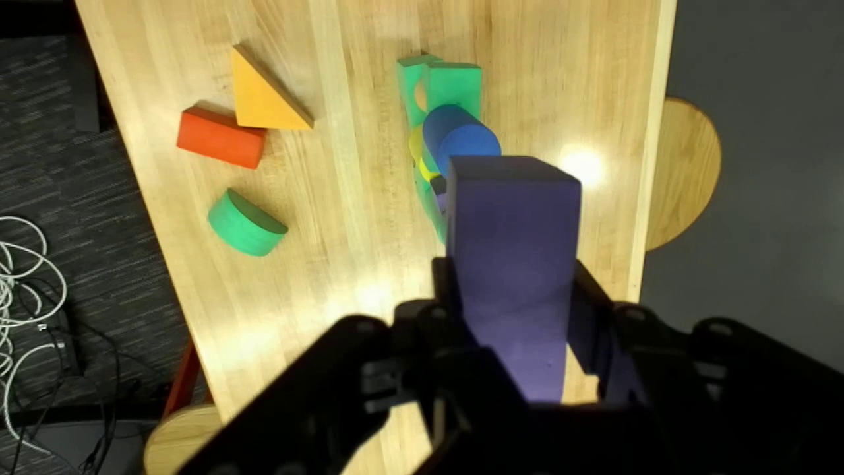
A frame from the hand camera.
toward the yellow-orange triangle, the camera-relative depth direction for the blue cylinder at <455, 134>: farther
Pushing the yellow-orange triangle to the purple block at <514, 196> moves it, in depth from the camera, closer
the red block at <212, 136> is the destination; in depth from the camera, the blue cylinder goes farther
